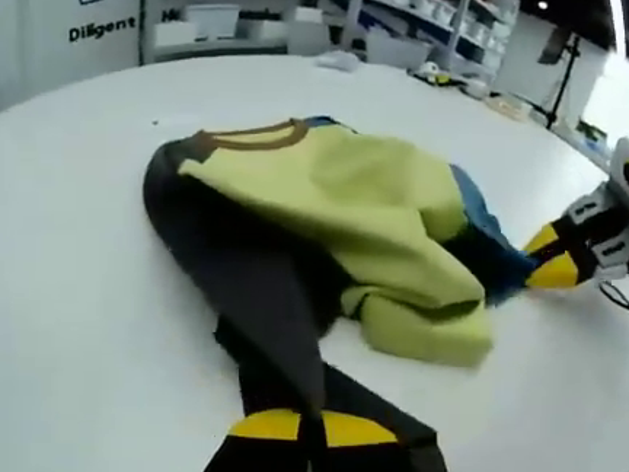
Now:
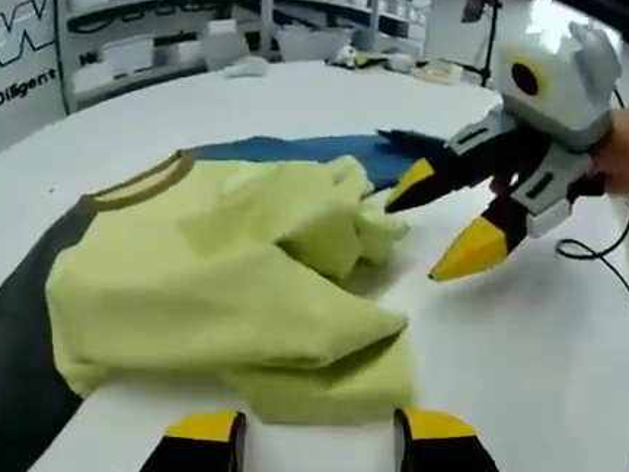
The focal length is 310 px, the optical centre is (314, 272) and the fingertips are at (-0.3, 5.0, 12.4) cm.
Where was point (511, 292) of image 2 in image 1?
[566, 307]
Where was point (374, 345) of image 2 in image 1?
[467, 304]
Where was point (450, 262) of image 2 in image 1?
[539, 275]
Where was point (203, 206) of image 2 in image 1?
[328, 166]
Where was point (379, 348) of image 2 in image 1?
[468, 308]
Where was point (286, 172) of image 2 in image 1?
[410, 155]
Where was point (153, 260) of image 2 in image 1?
[288, 198]
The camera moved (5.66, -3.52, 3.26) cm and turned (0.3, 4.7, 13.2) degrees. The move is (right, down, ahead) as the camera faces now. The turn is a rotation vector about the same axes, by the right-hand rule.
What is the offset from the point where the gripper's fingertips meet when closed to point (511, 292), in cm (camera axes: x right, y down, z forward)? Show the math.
Match in image 1: (566, 307)
Lens distortion: too large to triangulate
Depth ~ 19.6 cm
Right of the camera ~ 14.7 cm
Down from the camera ~ 1.4 cm
Offset = (right, down, depth) - fingertips = (14.7, 1.4, 19.6) - (-0.3, 5.0, 12.4) = (15.0, -3.6, 7.2) cm
If I closed now, would that point be between the fingertips? no
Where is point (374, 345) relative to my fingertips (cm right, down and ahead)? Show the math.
Match in image 1: (467, 304)
Lens distortion: too large to triangulate
Depth ~ 13.8 cm
Right of the camera ~ 2.8 cm
Down from the camera ~ 3.4 cm
Offset = (right, down, depth) - fingertips = (2.8, 3.4, 13.8) - (-0.3, 5.0, 12.4) = (3.1, -1.6, 1.4) cm
If I closed now, would that point be between the fingertips? maybe
